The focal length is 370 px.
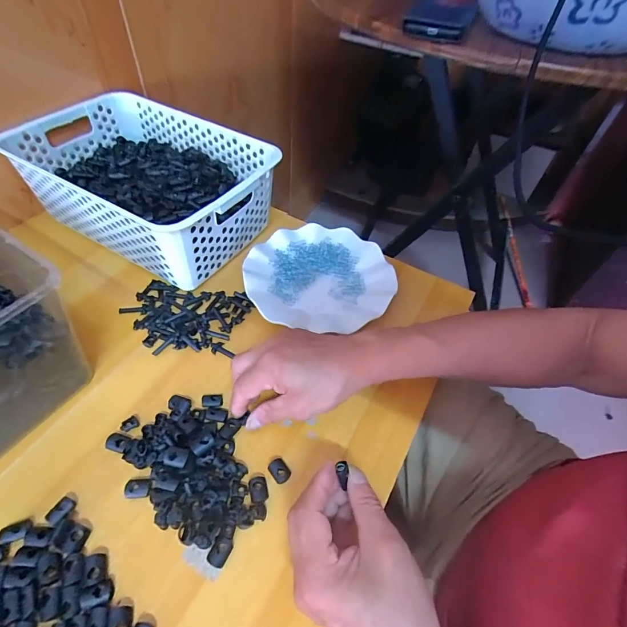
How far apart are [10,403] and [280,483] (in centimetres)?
23.2

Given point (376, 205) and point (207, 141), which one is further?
point (376, 205)

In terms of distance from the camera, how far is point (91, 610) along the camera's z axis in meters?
0.27

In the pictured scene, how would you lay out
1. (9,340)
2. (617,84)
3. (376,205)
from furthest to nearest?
(376,205)
(617,84)
(9,340)

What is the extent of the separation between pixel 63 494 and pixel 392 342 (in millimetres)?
312

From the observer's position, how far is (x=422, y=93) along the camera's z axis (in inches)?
37.11

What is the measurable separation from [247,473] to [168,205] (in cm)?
33.6

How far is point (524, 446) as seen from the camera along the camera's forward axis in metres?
0.43

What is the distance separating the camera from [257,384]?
326 mm

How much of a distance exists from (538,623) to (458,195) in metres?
1.43

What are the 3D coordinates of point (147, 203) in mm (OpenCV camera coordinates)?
(-210, -139, 471)

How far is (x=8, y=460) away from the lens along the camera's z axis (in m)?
0.34

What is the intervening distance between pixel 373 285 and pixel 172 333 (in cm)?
24.6

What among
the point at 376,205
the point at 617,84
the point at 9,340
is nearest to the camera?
the point at 9,340

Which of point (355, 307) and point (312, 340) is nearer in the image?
point (312, 340)

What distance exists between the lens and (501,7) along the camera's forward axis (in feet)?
1.49

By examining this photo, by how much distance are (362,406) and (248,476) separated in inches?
5.13

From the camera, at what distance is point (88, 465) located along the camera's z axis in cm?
33.6

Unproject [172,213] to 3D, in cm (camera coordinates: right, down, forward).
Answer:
(-17.5, -12.4, 46.5)

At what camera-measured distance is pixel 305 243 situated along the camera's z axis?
512mm

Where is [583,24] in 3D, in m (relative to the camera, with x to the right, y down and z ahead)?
(0.296, -0.316, 0.409)

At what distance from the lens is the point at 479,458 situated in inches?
16.72

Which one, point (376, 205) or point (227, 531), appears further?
point (376, 205)
